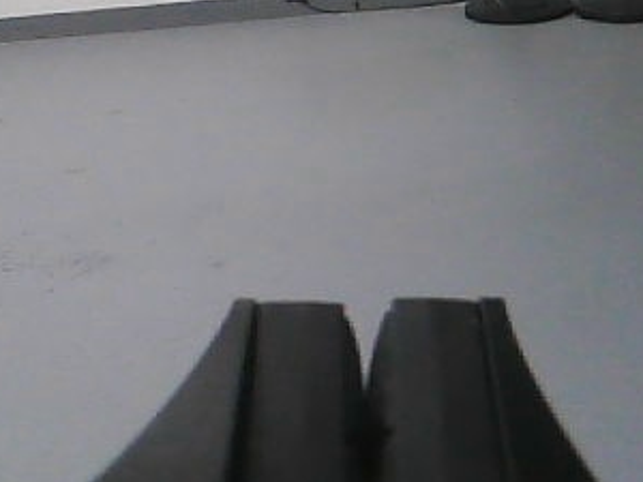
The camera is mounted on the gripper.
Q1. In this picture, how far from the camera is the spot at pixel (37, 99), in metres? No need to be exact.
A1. 3.3 m

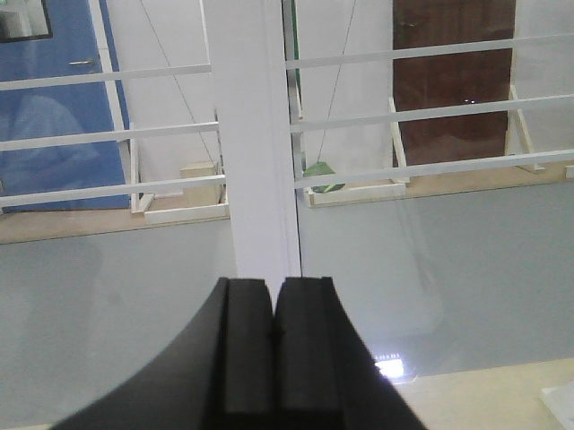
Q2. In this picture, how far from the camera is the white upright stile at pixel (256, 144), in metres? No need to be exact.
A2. 0.5 m

